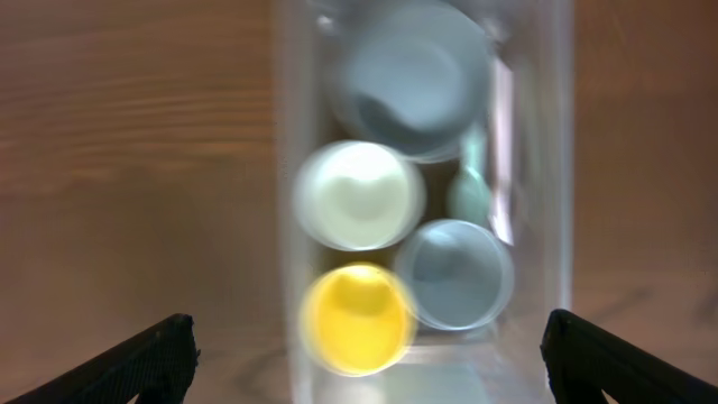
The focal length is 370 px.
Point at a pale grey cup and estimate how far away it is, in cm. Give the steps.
Location: (454, 267)
Edge pixels: (433, 222), (482, 324)
Size in pixels = √((482 - 433)² + (324 - 222)²) = 113 px
Actual size ≈ 7.8 cm
Distance = focal length × actual size / size in pixels = 370 × 7.8 / 113 = 25.5 cm
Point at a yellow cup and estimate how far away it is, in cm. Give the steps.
Location: (357, 323)
Edge pixels: (306, 345), (409, 294)
Size in pixels = √((409 - 306)² + (345 - 294)²) = 115 px
Actual size ≈ 8.1 cm
Distance = focal length × actual size / size in pixels = 370 × 8.1 / 115 = 26.1 cm
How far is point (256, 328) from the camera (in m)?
0.349
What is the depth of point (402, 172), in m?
0.253
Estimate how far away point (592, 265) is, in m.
0.339
